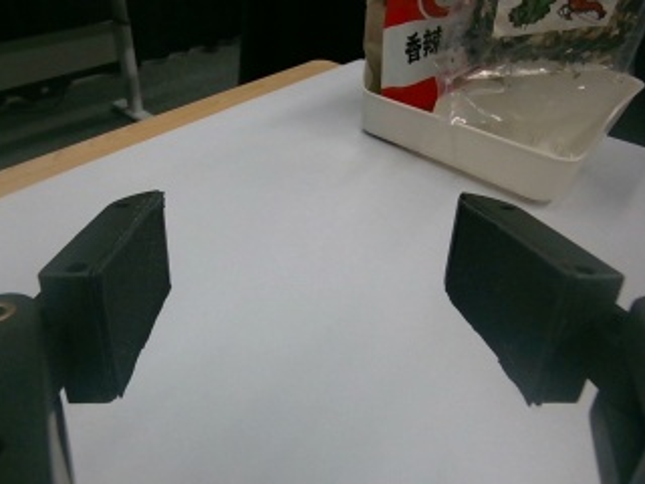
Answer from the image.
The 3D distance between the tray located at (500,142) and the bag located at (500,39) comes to 133 mm.
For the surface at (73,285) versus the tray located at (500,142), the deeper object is the tray located at (500,142).
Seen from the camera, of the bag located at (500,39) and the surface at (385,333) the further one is the bag located at (500,39).
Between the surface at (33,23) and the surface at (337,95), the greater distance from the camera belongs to the surface at (33,23).
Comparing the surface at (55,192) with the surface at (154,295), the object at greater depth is the surface at (55,192).
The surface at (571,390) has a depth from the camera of 85 mm.
